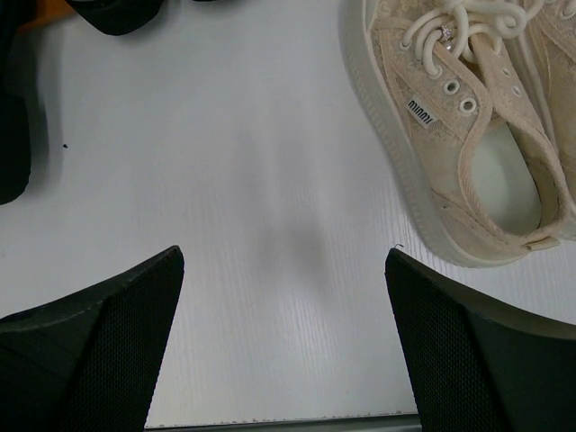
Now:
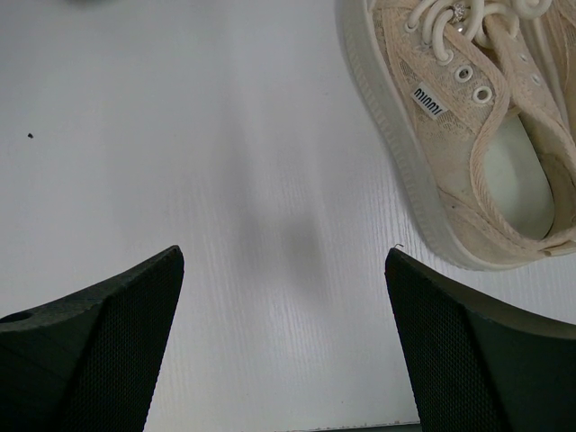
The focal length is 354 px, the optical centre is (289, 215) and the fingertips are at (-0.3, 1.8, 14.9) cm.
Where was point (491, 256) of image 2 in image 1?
[481, 253]
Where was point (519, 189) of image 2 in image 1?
[509, 190]
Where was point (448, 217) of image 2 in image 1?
[441, 217]
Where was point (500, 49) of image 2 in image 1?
[484, 64]
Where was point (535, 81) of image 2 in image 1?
[516, 93]
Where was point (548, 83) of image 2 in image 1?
[531, 93]
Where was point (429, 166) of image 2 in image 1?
[423, 170]
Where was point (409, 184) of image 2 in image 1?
[408, 187]
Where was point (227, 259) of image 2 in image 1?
[240, 257]
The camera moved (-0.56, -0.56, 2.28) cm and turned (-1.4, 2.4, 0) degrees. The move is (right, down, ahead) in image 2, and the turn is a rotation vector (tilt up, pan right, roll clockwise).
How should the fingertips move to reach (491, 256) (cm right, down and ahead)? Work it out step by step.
In image 1: (481, 253)
Lens distortion: small
Without the rotation = (481, 253) rotated by (1.4, -2.4, 0) degrees = (462, 244)
Shift in x = 462 − 491 = -29 px
Pixels from centre = 462 − 289 = 173 px
Depth = (focal length × move right − pixels from centre × move ahead) / shift = (354 × (-0.56) − 173 × 2.28) / (-29) = (-198.24 − 394.44) / (-29) = -592.68 / (-29) = 20.4 cm
Right of the camera ≈ 11.8 cm
Down from the camera ≈ 2.4 cm
Offset = (right, down, depth) − fingertips = (11.8, 2.4, 20.4) − (-0.3, 1.8, 14.9) = (12.1, 0.6, 5.5) cm
Between the fingers? no
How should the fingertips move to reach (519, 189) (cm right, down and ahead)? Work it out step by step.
In image 1: (509, 190)
Lens distortion: small
Without the rotation = (509, 190) rotated by (1.4, -2.4, 0) degrees = (489, 182)
Shift in x = 489 − 519 = -30 px
Pixels from centre = 489 − 289 = 200 px
Depth = (focal length × move right − pixels from centre × move ahead) / shift = (354 × (-0.56) − 200 × 2.28) / (-30) = (-198.24 − 456) / (-30) = -654.24 / (-30) = 21.8 cm
Right of the camera ≈ 14.4 cm
Down from the camera ≈ -1.6 cm
Offset = (right, down, depth) − fingertips = (14.4, -1.6, 21.8) − (-0.3, 1.8, 14.9) = (14.7, -3.4, 6.9) cm
Between the fingers? no
